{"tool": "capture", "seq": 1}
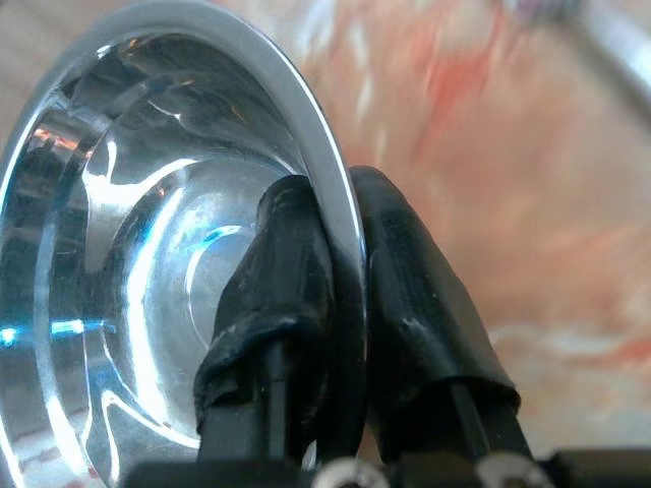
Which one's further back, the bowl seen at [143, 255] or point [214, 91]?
the bowl seen at [143, 255]
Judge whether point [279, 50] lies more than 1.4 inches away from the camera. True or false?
true
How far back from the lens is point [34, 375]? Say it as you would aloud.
six inches
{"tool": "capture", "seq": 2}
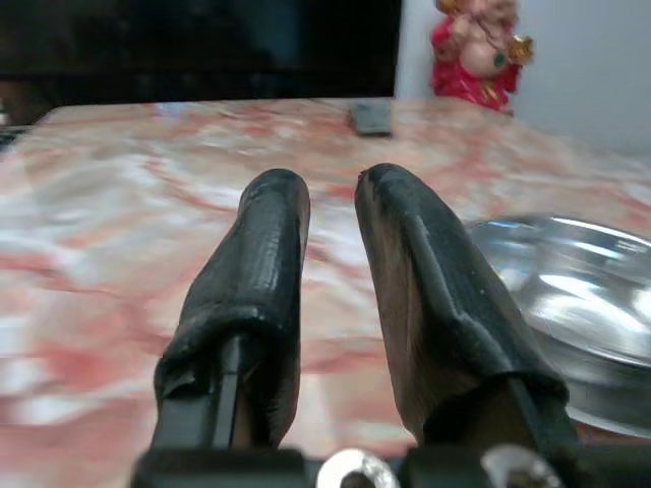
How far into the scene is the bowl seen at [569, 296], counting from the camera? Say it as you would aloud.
eleven inches
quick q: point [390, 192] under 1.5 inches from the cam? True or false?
false
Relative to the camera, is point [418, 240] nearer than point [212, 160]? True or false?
true
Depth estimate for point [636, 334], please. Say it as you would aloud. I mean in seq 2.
ten inches
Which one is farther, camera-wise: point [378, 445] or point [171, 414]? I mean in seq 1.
point [171, 414]
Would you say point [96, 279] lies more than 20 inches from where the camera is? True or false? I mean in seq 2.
false
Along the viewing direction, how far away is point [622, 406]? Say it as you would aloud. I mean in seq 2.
eight inches
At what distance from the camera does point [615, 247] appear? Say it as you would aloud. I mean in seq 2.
twelve inches
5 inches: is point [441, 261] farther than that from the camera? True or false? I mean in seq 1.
false
